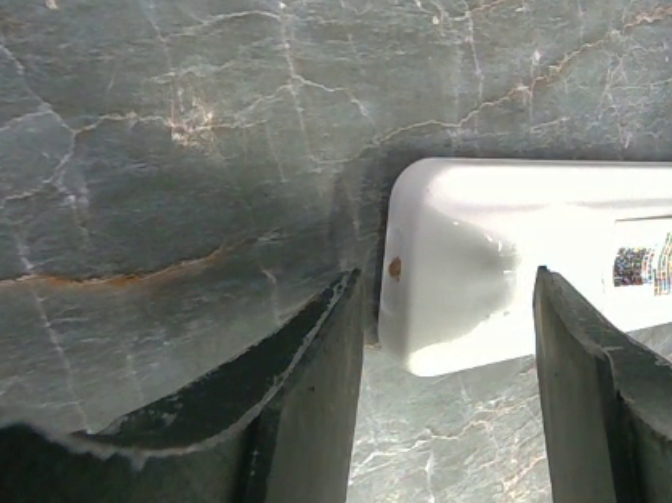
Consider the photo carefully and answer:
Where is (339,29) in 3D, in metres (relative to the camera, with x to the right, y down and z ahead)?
(0.001, -0.045, 0.140)

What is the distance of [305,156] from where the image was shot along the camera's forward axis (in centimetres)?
14.4

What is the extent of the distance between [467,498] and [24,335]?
126 millimetres

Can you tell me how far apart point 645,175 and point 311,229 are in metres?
0.093

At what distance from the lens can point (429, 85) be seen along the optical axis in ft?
0.503

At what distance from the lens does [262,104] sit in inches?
5.37

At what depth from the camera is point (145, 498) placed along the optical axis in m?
0.051

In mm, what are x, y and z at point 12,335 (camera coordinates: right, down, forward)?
(-53, 14, 128)

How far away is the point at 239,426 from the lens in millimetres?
74

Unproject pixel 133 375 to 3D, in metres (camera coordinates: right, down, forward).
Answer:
(-0.037, 0.023, 0.140)

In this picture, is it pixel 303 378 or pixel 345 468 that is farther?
pixel 345 468

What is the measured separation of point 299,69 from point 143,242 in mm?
44

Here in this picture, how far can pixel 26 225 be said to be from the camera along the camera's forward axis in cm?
12.4

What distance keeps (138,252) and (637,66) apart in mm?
143

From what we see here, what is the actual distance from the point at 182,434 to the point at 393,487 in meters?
0.120

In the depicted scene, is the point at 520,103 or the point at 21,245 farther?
the point at 520,103

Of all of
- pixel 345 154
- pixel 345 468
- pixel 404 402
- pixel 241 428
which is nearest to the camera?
pixel 241 428

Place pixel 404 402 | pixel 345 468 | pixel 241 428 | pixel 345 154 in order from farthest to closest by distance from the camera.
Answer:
pixel 404 402 → pixel 345 154 → pixel 345 468 → pixel 241 428

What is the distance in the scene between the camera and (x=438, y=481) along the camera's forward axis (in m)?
0.190

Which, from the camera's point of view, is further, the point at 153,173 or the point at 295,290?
the point at 295,290

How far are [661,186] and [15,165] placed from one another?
0.498 feet

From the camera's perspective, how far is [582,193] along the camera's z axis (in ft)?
0.536

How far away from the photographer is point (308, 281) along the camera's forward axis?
0.152 meters
